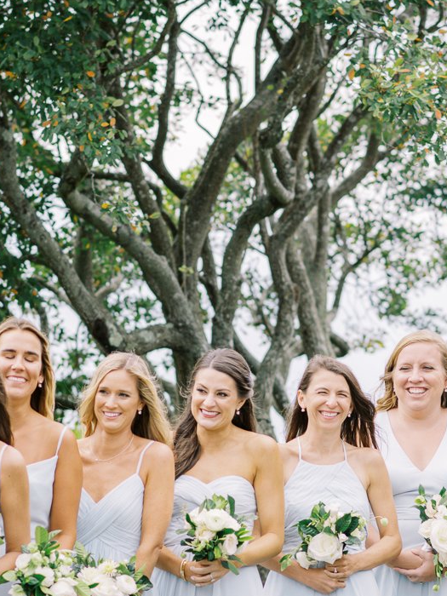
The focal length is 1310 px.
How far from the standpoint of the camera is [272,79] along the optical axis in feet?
44.8

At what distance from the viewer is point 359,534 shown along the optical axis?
6011mm

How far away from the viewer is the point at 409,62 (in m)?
11.4

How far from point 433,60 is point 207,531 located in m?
6.68

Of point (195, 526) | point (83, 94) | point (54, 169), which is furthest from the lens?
point (54, 169)

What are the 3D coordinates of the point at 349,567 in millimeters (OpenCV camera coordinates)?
(588, 1255, 6077)

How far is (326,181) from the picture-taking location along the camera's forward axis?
14814 millimetres

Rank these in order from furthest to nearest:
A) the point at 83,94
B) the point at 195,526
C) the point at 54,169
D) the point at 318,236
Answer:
the point at 318,236, the point at 54,169, the point at 83,94, the point at 195,526

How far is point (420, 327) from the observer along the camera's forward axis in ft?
63.0

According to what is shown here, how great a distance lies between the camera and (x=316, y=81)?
14282mm

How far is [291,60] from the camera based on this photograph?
1355 centimetres

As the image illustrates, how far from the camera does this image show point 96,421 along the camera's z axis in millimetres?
6274

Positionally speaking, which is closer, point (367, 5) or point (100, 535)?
point (100, 535)

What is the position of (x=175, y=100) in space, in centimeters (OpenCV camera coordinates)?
(-61, -250, 1688)

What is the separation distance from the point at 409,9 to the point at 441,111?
3.13 metres

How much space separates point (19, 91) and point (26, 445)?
633cm

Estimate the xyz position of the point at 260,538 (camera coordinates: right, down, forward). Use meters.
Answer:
(0.17, 1.10, 5.94)

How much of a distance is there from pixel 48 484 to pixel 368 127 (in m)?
11.1

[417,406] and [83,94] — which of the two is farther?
[83,94]

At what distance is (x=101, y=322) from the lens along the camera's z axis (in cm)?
1321

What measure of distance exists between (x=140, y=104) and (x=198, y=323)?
10.6 ft

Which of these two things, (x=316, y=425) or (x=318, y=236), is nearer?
(x=316, y=425)

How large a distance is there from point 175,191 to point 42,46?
4015 millimetres
